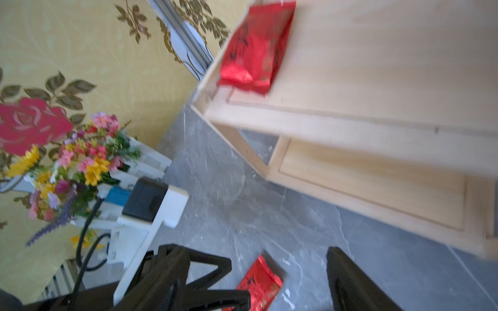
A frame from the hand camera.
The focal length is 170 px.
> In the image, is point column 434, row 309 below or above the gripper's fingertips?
Below
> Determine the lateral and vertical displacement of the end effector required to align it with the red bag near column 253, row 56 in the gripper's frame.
Left 0.3 centimeters; up 9.3 centimeters
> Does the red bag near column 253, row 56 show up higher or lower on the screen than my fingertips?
Higher
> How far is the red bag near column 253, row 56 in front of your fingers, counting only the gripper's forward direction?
About 12.8 centimeters
